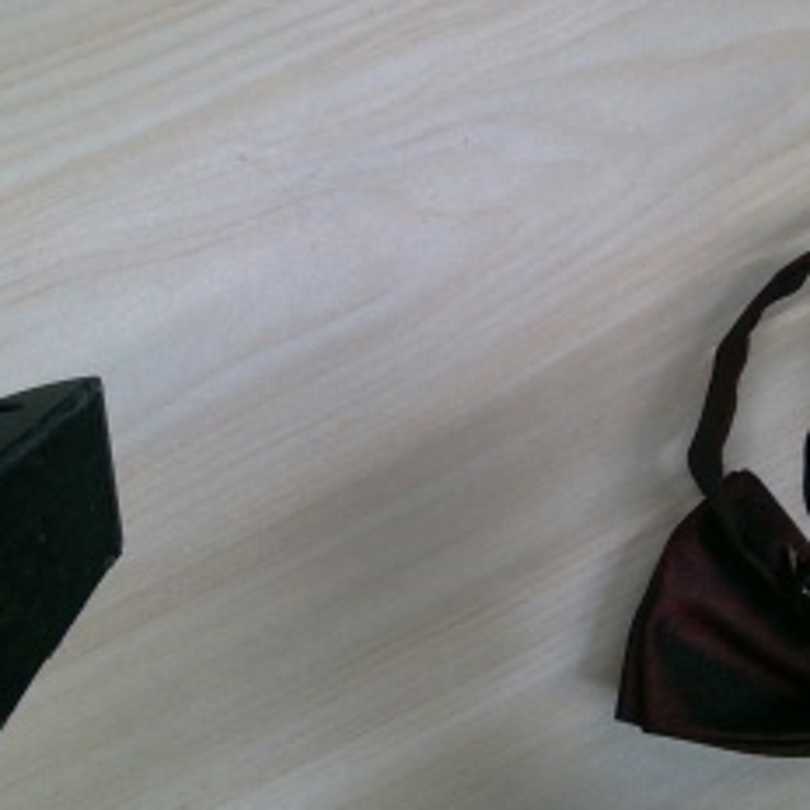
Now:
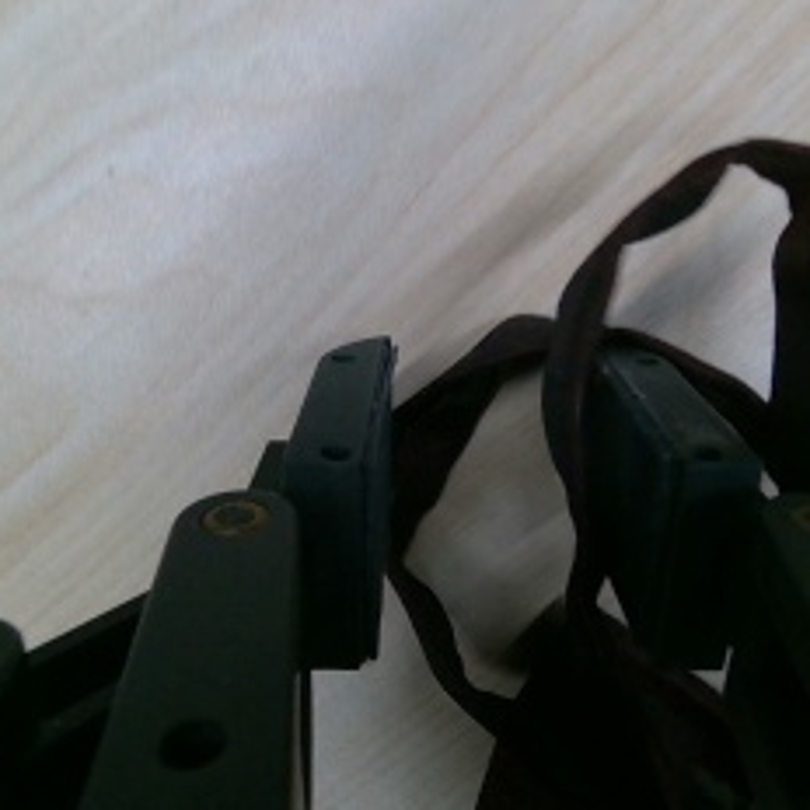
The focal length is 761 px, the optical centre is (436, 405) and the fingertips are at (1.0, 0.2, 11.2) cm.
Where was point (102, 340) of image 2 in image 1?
[432, 239]
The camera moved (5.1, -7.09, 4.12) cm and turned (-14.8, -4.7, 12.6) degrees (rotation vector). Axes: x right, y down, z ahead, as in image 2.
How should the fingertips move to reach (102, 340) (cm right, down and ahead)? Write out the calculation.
Same point in image 1: (432, 239)
Lens distortion: small
With the camera's turn undone = (432, 239) rotated by (14.8, 4.7, -12.6) degrees = (434, 15)
Disparity in x = 434 − 102 = 332 px
Pixels from centre = 434 − 436 = -2 px
Depth = (focal length × move right − pixels from centre × move ahead) / disparity = (761 × 5.1 − (-2) × 4.12) / 332 = (3881.1 − (-8.24)) / 332 = 3889.34 / 332 = 11.7 cm
Right of the camera = (x − centre x) × depth / focal length = (102 − 436) × 11.7 / 761 = -5.1 cm
Down from the camera = (y − centre y) × depth / focal length = (340 − 405) × 11.7 / 761 = -1.0 cm
From the fingertips = (right, down, depth) − fingertips = (-5.1, -1.0, 11.7) − (1.0, 0.2, 11.2) = (-6.1, -1.2, 0.5) cm
Would closing now pinch that exact spot? no
